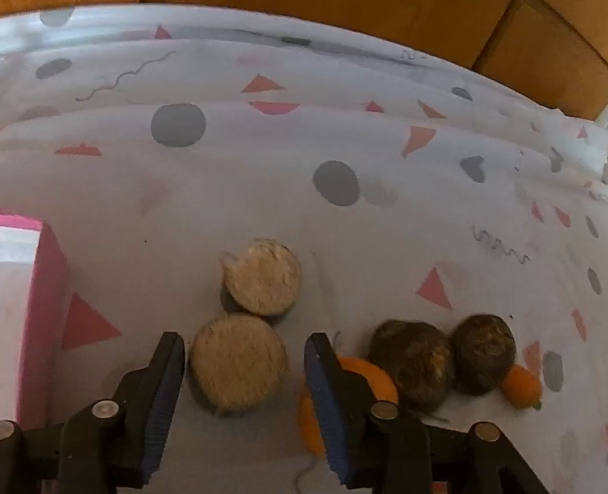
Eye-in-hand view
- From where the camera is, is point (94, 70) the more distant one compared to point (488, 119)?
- Nope
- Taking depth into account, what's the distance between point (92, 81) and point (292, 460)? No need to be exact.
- 26 cm
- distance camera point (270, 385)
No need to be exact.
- 12 cm
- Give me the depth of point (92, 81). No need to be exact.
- 20 cm
